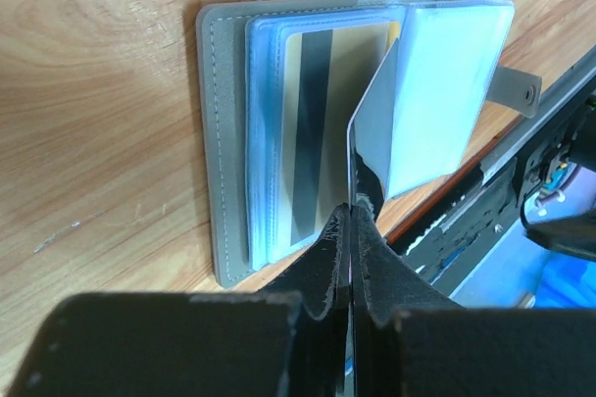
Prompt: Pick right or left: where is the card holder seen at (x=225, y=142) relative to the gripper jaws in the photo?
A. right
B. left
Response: B.

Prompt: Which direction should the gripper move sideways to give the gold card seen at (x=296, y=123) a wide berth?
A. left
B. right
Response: B.

